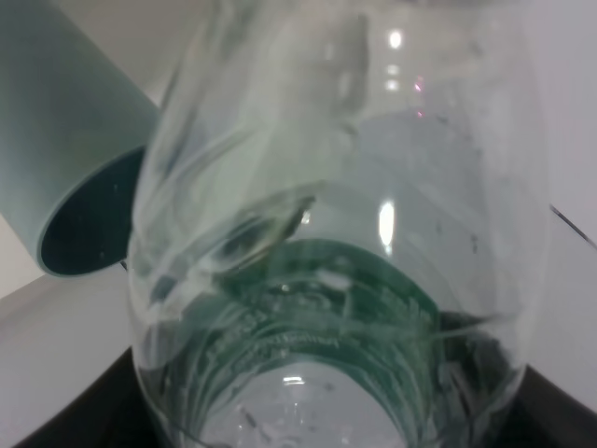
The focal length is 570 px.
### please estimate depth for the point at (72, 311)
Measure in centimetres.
48.8 cm.

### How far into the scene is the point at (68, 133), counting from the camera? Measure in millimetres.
199 mm.

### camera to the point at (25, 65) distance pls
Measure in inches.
8.2 in.

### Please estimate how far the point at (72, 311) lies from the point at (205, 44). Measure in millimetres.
267 mm.

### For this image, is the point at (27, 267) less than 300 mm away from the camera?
No.

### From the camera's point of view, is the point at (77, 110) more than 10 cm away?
Yes.

